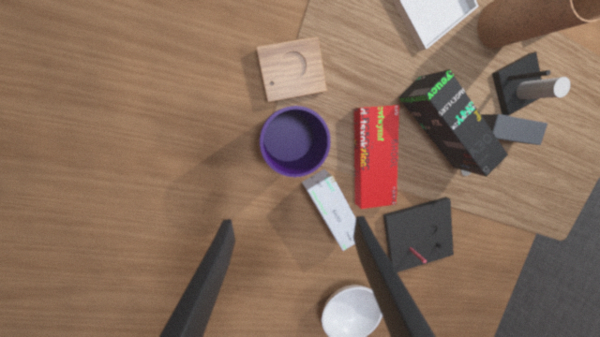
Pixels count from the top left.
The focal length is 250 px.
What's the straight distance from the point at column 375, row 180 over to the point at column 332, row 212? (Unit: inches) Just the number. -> 3
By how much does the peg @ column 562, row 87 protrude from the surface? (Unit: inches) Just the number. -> 2
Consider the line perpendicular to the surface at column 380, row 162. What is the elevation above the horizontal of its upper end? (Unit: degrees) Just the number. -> 90
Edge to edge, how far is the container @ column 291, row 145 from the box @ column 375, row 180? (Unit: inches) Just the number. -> 2
